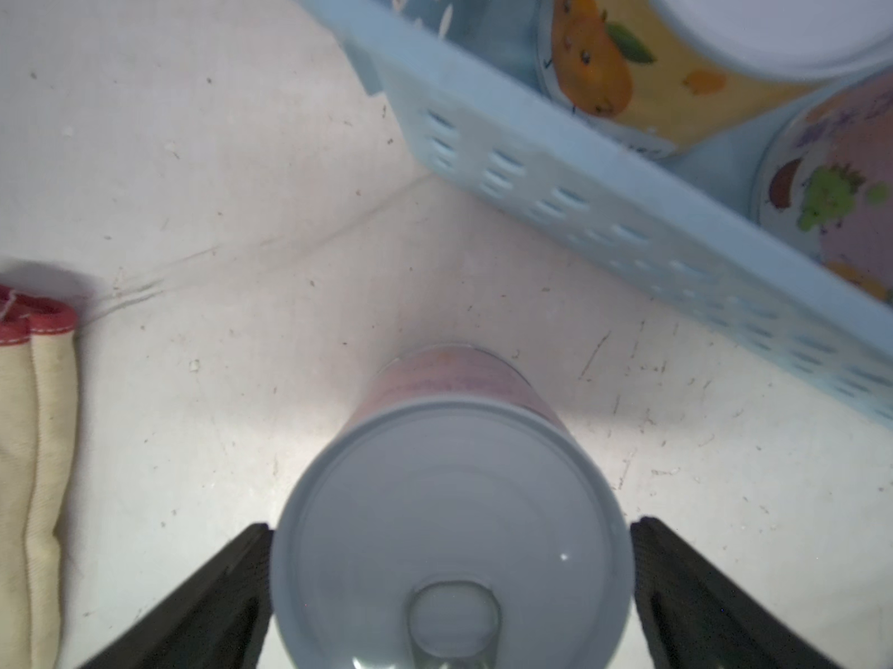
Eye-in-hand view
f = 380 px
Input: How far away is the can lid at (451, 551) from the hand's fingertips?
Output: Approx. 0.018 meters
